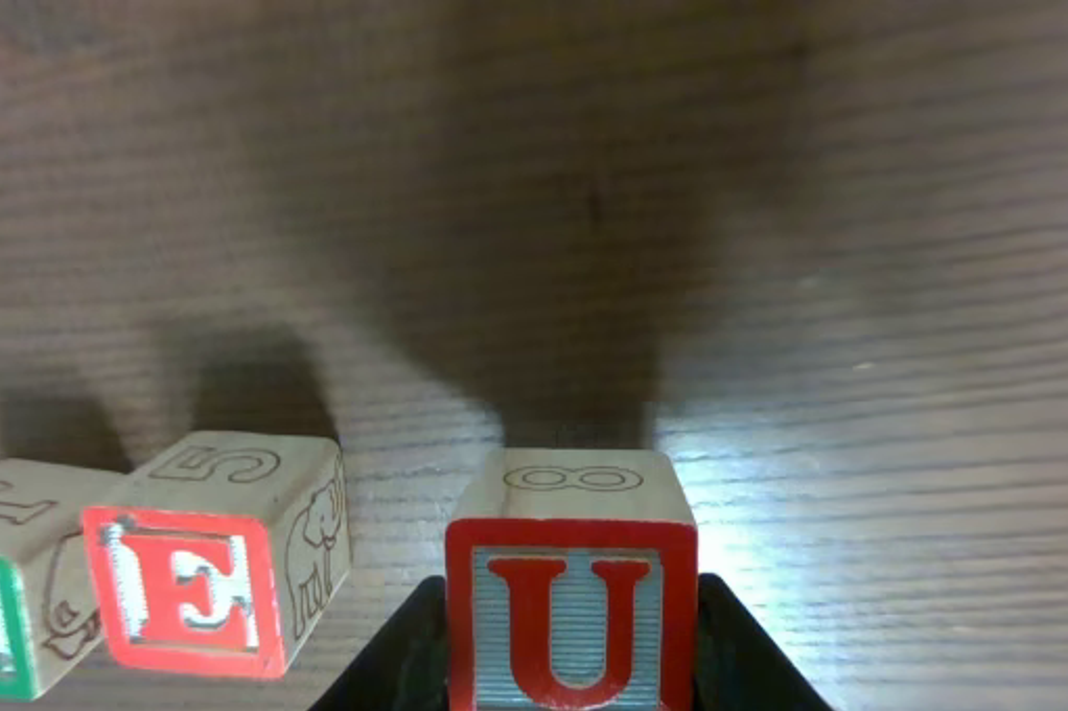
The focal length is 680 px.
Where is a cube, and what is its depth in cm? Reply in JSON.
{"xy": [573, 525], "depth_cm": 7.9}
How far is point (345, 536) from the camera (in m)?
0.133
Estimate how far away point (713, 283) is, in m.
0.113
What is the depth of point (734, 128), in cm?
10.5
